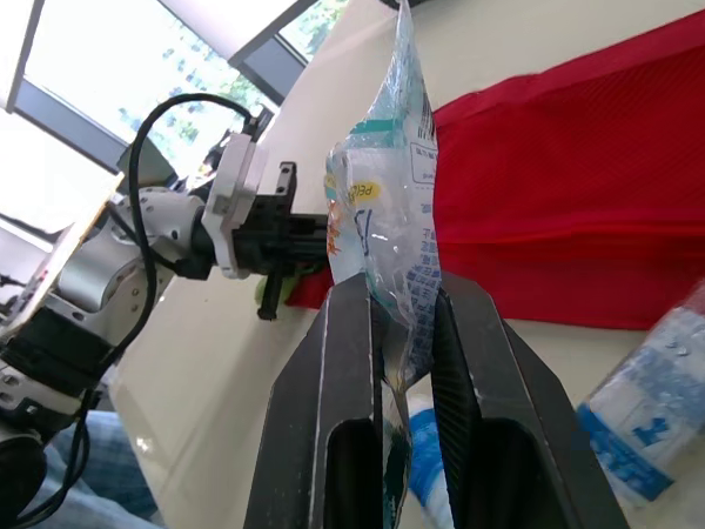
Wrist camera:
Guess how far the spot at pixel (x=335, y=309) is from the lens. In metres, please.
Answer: Its depth is about 0.073 m.
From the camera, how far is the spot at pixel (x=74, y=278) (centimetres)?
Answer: About 31.8 cm from the camera.
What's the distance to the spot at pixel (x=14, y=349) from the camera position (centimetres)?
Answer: Its depth is about 30.2 cm.
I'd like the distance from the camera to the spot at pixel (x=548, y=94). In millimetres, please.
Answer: Around 281 mm.
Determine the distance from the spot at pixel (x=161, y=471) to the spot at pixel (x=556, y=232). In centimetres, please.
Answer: roughly 39.4 cm
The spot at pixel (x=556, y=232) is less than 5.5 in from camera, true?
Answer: no
